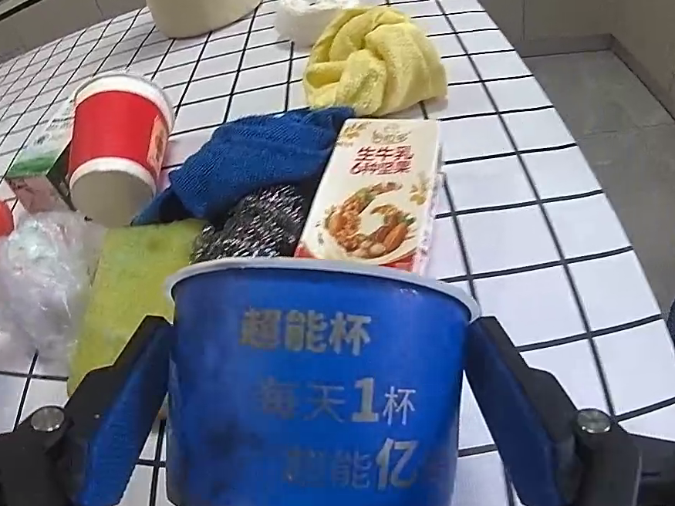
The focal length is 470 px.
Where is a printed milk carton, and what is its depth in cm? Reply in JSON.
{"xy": [375, 196], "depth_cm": 19.8}
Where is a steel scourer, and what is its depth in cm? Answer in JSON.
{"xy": [251, 223], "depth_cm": 19.4}
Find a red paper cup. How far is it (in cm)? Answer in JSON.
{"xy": [116, 150], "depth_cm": 24.5}
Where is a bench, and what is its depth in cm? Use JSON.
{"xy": [545, 207], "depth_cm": 21.2}
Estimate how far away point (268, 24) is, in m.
0.435
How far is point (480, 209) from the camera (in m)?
0.220
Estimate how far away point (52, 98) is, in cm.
45.2
